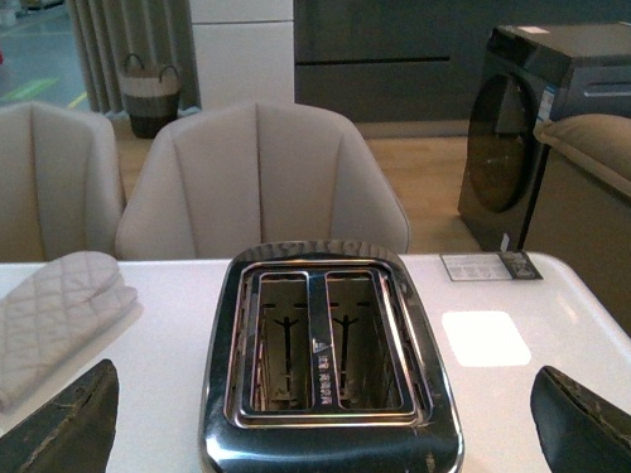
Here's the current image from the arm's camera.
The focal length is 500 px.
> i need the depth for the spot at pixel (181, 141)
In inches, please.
Maybe 34.4 inches.
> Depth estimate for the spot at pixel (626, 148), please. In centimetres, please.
I'd estimate 138.9 centimetres.
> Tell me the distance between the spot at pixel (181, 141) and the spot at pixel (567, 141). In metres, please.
They're about 1.260 metres apart.
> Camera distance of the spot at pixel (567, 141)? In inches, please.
Somewhere near 63.7 inches.
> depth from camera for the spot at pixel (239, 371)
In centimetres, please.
Looks like 31.8 centimetres.
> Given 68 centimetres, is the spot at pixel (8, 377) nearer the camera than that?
yes
